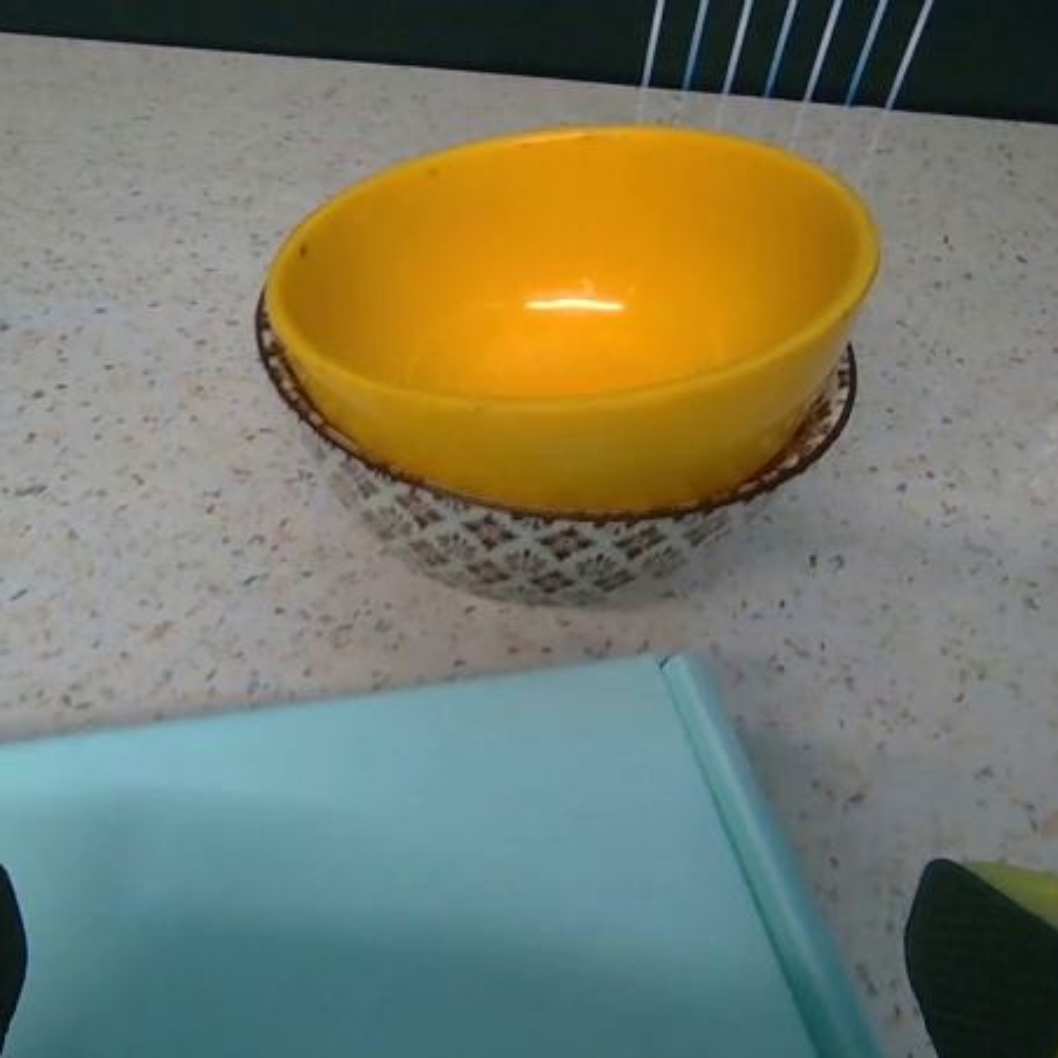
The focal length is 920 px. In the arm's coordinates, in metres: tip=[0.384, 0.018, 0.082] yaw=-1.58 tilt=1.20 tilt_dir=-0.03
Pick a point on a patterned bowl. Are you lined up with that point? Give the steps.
Patterned bowl: at (481, 548)
Going straight down, the gripper lands at: (449, 1007)
Offset right in the picture ~ 0.005 m
Offset up in the picture ~ 0.074 m
Picture right, in the arm's axes = (cos(yaw), sin(yaw)) = (cos(-1.58), sin(-1.58)) = (-0.009, -1.000)
Picture up, in the arm's axes = (-sin(yaw), cos(yaw)) = (1.000, -0.009)
Move = offset right * picture right + offset up * picture up = 0.005 * (-0.009, -1.000) + 0.074 * (1.000, -0.009) = (0.074, -0.006) m
Target = tip + move = (0.384, 0.018) + (0.074, -0.006) = (0.458, 0.012) m
Distance to move = sqrt(0.074**2 + (-0.006)**2) = 0.074 m
Lined up (within 0.02 m)? 0.074 >= 0.02, so no
